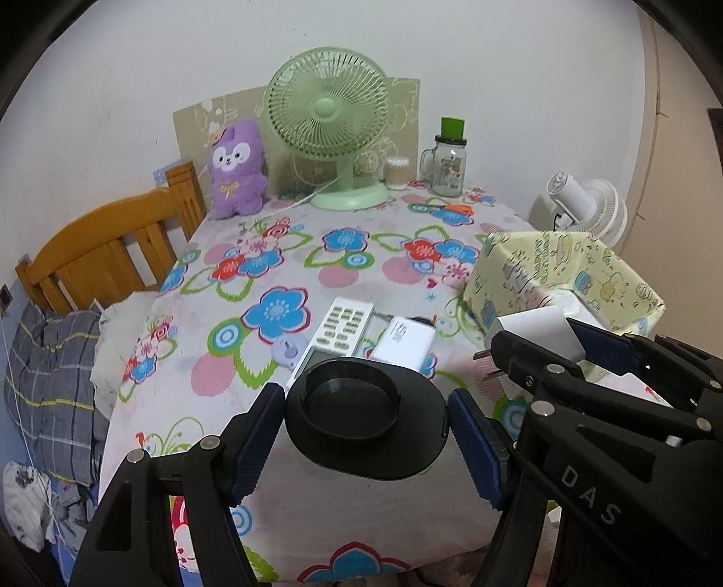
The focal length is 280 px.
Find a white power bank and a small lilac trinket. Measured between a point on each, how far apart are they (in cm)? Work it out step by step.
White power bank: pixel (402, 340), depth ≈ 24.9 cm
Small lilac trinket: pixel (289, 350), depth ≈ 26.3 cm
Gap across the image ≈ 10.7 cm
Depth gap = 26.3 − 24.9 = 1.4 cm
Straight-line distance = √(gap across the image² + depth gap²) = √(10.7² + 1.4²) = 10.8 cm
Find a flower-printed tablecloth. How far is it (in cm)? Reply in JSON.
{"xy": [280, 252], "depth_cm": 41.5}
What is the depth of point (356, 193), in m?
0.539
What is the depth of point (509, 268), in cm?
21.5
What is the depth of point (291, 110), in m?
0.352
